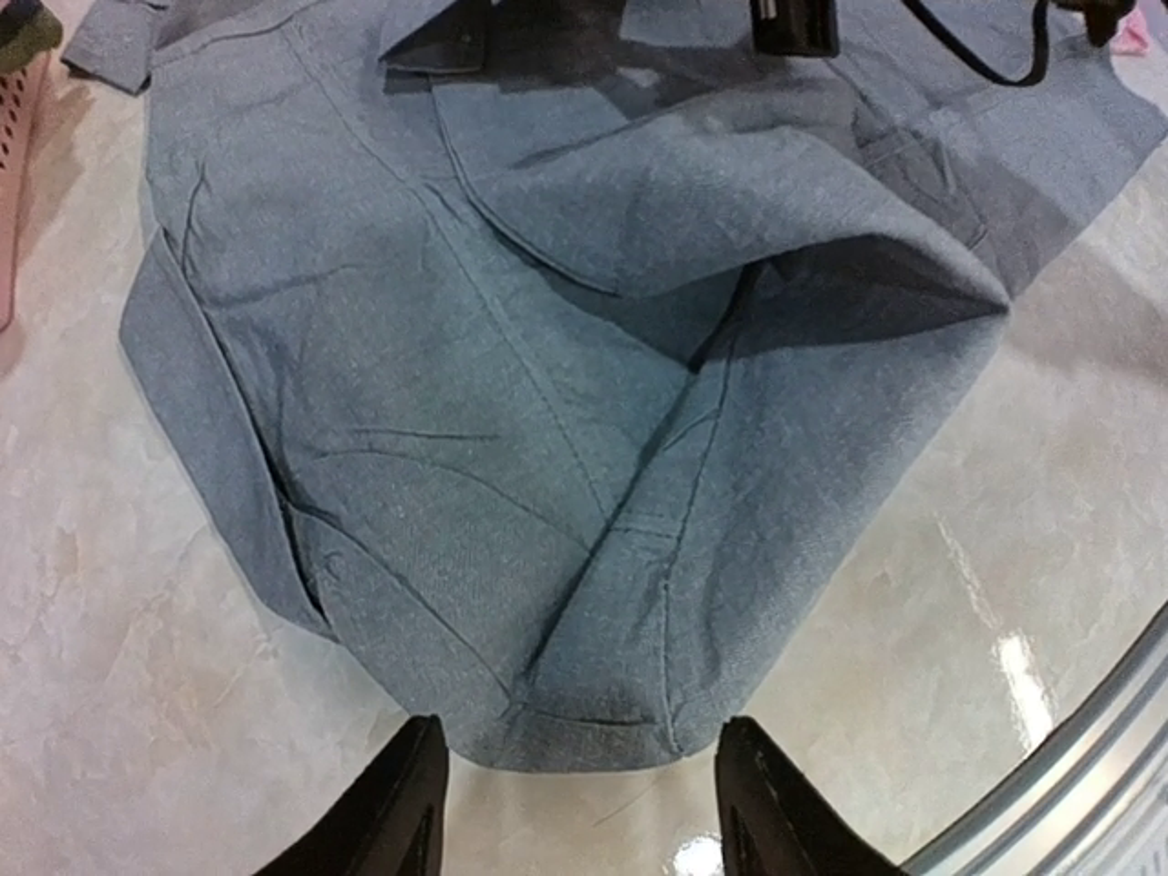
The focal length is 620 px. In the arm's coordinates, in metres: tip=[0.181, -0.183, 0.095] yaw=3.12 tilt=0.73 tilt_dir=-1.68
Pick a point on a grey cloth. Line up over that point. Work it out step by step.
Grey cloth: at (488, 402)
Where the gripper would land: (563, 698)
Offset right in the picture: about -0.023 m
Offset up in the picture: about 0.082 m
Picture right, in the arm's axes = (cos(yaw), sin(yaw)) = (cos(3.12), sin(3.12)) = (-1.000, 0.022)
Picture up, in the arm's axes = (-sin(yaw), cos(yaw)) = (-0.022, -1.000)
Move = offset right * picture right + offset up * picture up = -0.023 * (-1.000, 0.022) + 0.082 * (-0.022, -1.000) = (0.021, -0.083) m
Target = tip + move = (0.181, -0.183) + (0.021, -0.083) = (0.202, -0.266) m
Length of the move = sqrt(0.021^2 + (-0.083)^2) = 0.086 m
Already lined up (within 0.02 m)? 0.086 >= 0.02, so no
